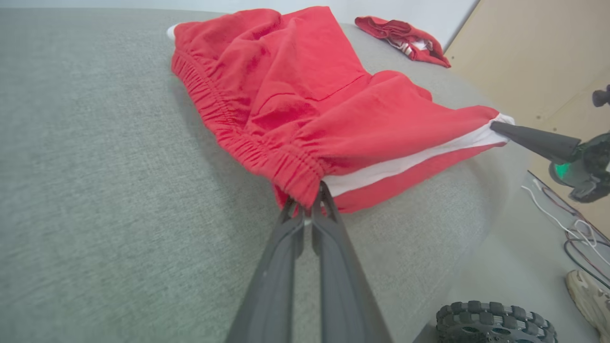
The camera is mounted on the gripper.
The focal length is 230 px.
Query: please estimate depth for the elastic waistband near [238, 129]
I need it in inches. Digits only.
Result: 6.4
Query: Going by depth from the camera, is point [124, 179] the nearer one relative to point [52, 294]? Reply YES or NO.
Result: NO
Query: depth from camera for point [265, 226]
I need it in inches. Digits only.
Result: 6.1
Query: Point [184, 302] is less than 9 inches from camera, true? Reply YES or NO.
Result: YES
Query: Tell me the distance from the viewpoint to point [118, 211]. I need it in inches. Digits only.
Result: 5.0
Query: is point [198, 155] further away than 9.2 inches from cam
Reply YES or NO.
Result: NO
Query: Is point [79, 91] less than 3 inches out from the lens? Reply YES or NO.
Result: NO
